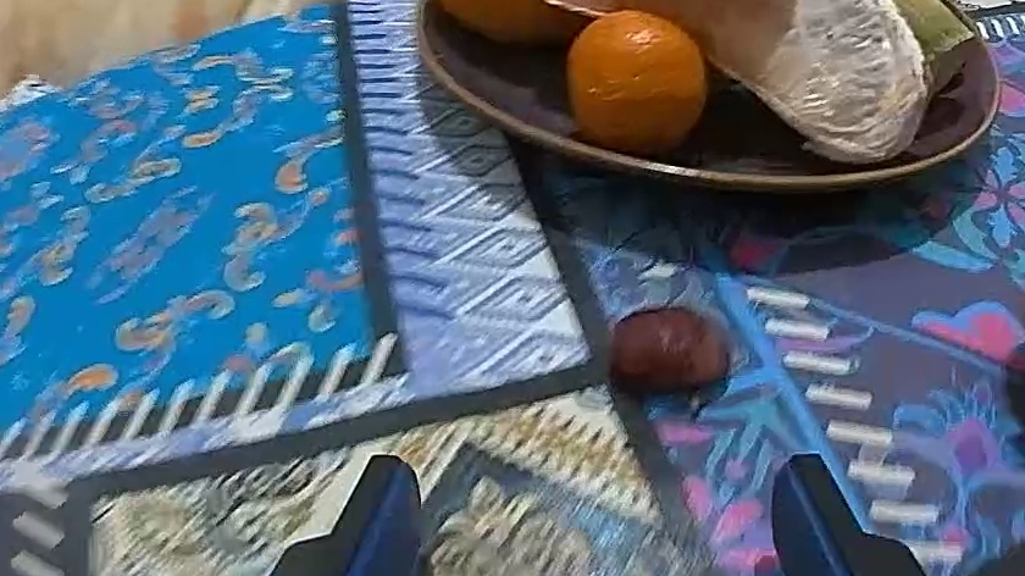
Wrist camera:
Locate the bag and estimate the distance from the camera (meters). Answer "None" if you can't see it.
None
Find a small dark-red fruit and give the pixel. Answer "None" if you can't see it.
(668, 349)
